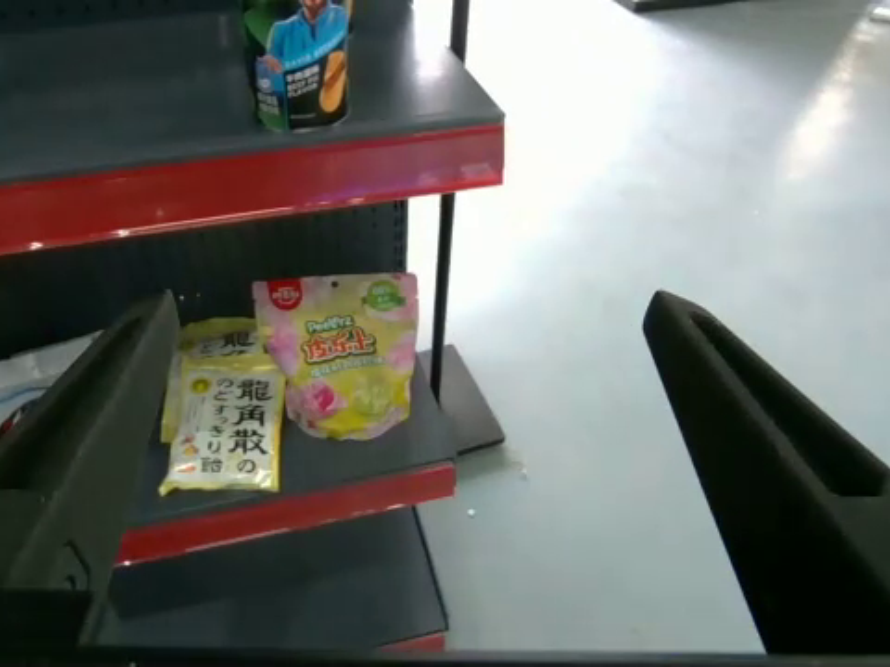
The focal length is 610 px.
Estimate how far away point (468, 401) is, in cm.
148.3
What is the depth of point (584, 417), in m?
1.492
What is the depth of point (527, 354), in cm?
164.3
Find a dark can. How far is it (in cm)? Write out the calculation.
Pixel: (295, 28)
Endpoints: (249, 64), (347, 64)
Size in the image = 347 - 249 = 98 px
Actual size ≈ 6.1 cm
Depth = focal length × actual size / size in the image = 610 × 6.1 / 98 = 38.0 cm
